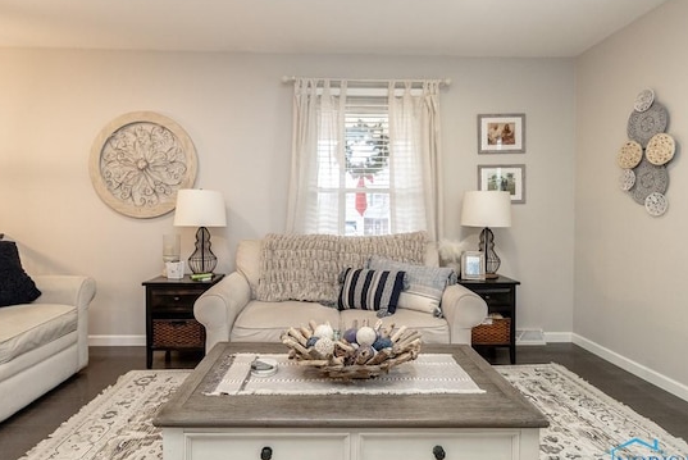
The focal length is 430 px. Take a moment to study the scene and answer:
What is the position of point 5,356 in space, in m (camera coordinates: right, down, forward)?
(-1.82, 0.68, 2.28)

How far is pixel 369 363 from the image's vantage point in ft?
5.36

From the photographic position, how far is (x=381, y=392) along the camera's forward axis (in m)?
1.59

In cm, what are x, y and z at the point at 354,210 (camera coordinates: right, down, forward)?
(9, -18, 390)

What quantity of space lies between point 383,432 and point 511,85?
3517 mm

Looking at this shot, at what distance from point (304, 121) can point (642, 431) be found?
10.4ft

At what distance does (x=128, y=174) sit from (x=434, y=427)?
3.43 m

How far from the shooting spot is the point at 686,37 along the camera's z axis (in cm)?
274

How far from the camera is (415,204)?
12.6ft

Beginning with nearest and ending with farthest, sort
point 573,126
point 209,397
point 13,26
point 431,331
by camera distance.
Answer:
1. point 209,397
2. point 431,331
3. point 13,26
4. point 573,126

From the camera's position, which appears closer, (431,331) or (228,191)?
(431,331)

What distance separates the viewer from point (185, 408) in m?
1.43

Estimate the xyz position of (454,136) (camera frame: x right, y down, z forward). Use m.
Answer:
(1.01, -0.86, 3.94)

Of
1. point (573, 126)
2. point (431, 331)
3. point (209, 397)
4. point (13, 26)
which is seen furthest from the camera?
point (573, 126)

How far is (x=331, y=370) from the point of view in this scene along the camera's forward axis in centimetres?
162

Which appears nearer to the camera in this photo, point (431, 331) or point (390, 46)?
point (431, 331)

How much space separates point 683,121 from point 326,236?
2.51 metres

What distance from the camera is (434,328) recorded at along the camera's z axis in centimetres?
269

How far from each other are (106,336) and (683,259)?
4.49m

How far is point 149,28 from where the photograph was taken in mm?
3314

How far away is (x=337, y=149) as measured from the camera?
3.82 m

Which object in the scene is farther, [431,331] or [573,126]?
[573,126]

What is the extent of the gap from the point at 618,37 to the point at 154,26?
361cm
